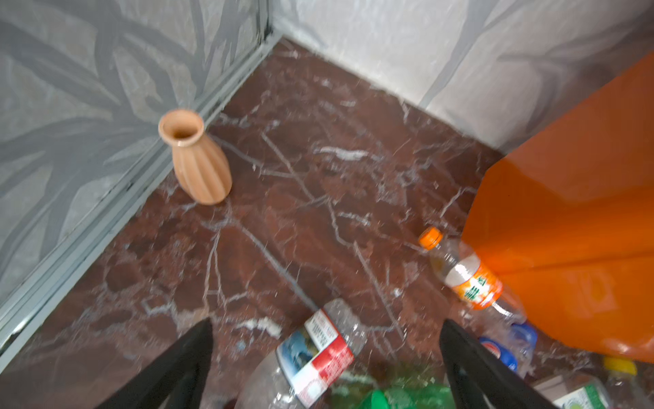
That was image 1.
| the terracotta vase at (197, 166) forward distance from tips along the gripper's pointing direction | 7.0 inches |
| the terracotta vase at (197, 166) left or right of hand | left |
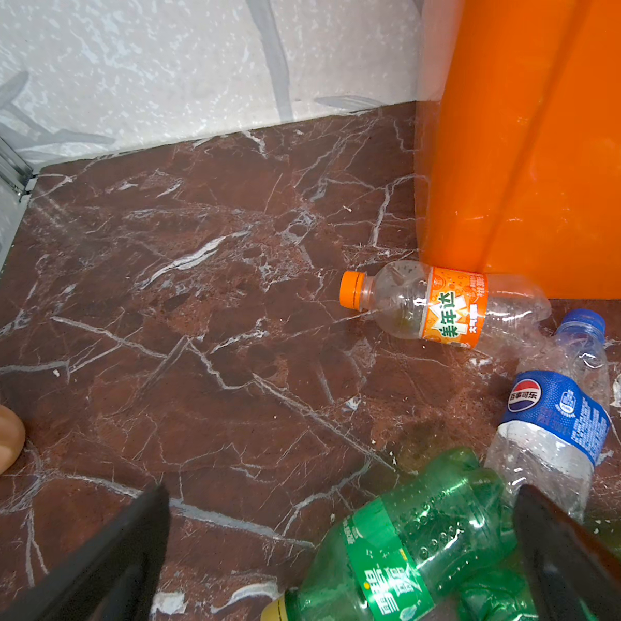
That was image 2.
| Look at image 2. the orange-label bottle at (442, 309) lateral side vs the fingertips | right |
